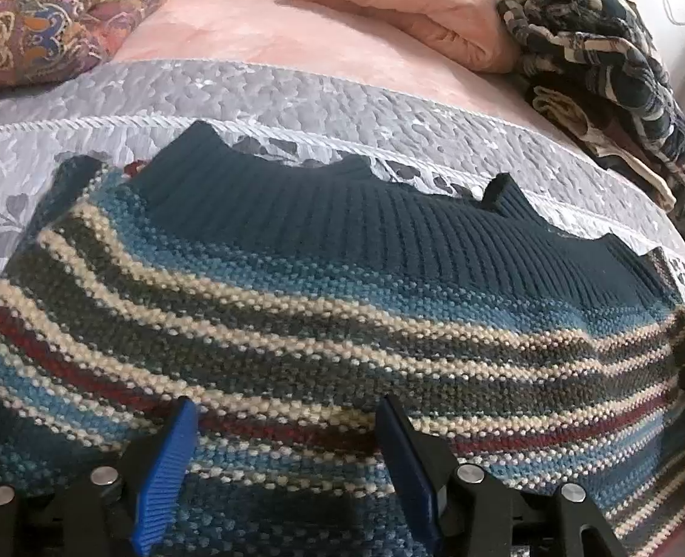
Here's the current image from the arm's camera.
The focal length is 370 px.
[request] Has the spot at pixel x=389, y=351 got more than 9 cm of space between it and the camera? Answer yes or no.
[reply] yes
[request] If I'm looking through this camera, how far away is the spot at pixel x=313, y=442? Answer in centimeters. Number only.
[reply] 11.4
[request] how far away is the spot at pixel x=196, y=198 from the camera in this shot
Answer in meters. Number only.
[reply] 0.163
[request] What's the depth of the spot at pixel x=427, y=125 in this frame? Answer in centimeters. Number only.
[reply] 35.2
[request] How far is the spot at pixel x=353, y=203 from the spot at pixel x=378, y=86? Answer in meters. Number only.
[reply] 0.280
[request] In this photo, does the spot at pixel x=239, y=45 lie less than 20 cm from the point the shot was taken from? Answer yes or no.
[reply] no
